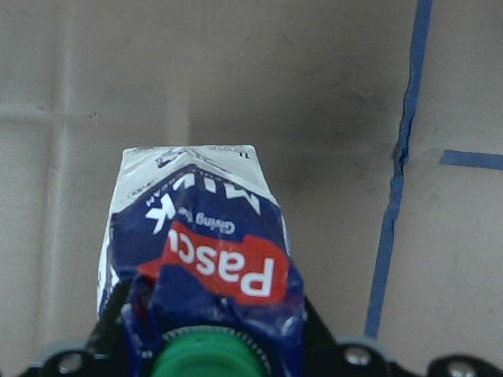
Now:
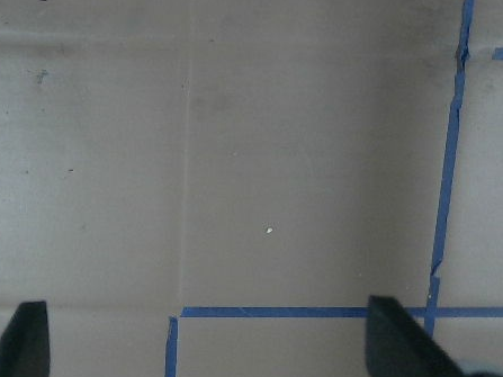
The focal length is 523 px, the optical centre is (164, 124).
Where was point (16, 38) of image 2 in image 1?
out of view
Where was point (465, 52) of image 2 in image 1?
[404, 152]
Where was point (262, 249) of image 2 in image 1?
hidden
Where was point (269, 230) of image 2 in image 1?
hidden
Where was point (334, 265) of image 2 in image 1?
out of view
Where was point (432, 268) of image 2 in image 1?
out of view
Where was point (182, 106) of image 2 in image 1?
[53, 190]
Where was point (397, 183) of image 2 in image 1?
[312, 304]
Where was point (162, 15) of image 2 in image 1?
[32, 82]
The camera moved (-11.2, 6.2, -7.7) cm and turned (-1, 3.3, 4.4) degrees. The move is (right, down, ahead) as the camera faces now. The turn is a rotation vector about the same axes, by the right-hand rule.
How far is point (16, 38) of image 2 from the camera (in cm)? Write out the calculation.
Match in image 1: out of view, so can't triangulate
Depth ≈ 42.7 cm
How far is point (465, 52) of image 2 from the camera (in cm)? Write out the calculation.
Match in image 1: (404, 152)
Lens distortion: small
With the camera's turn undone = (404, 152) rotated by (1, -3.3, -4.4) degrees = (369, 125)
Disparity in x = 369 − 465 = -96 px
Pixels from centre = 369 − 164 = 205 px
Depth = (focal length × move right − pixels from centre × move ahead) / disparity = (523 × (-11.2) − 205 × (-7.7)) / (-96) = (-5857.6 − (-1578.5)) / (-96) = -4279.1 / (-96) = 44.6 cm
